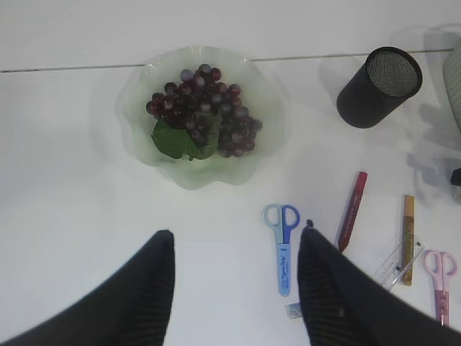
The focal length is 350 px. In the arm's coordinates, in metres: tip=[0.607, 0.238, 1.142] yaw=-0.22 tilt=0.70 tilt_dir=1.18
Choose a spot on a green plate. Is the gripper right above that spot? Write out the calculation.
Green plate: pixel (137, 94)
Spot straight below the gripper: (192, 273)
Error right in the image ≈ -0.088 m
Error up in the image ≈ 0.233 m
Image right, in the arm's axes = (cos(yaw), sin(yaw)) = (cos(-0.22), sin(-0.22)) = (0.976, -0.218)
Image up, in the arm's axes = (-sin(yaw), cos(yaw)) = (0.218, 0.976)
Move = error right * image right + error up * image up = -0.088 * (0.976, -0.218) + 0.233 * (0.218, 0.976) = (-0.035, 0.247) m
New position = tip + move = (0.607, 0.238) + (-0.035, 0.247) = (0.572, 0.485) m
Length of the move = sqrt((-0.035)^2 + 0.247^2) = 0.249 m
Lined up (within 0.02 m)? 0.249 >= 0.02, so no
